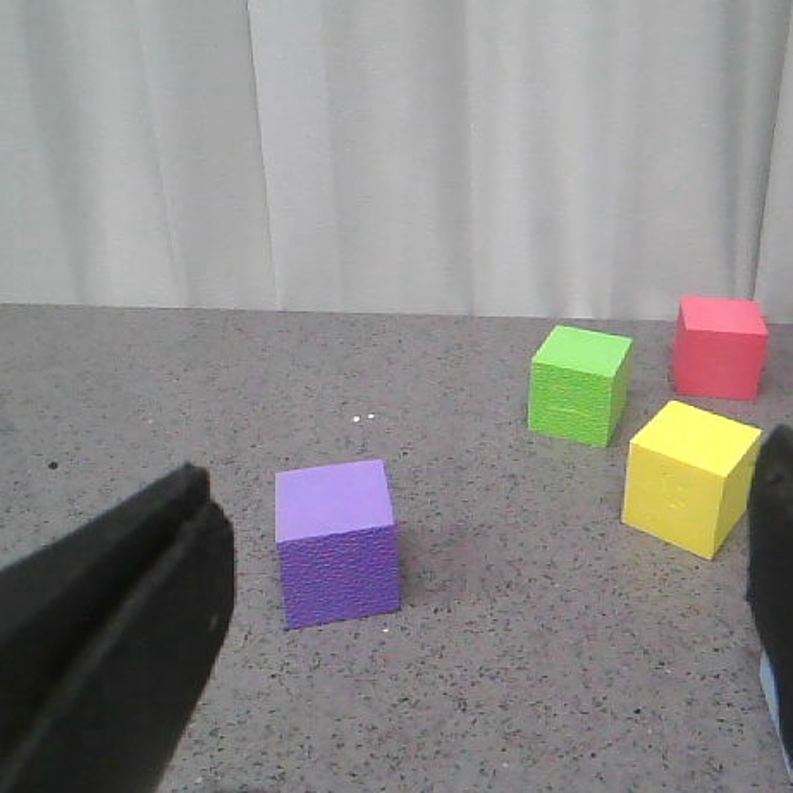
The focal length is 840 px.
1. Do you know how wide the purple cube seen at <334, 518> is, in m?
0.059 m or so.
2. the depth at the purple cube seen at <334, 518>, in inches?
It's 17.3 in away.
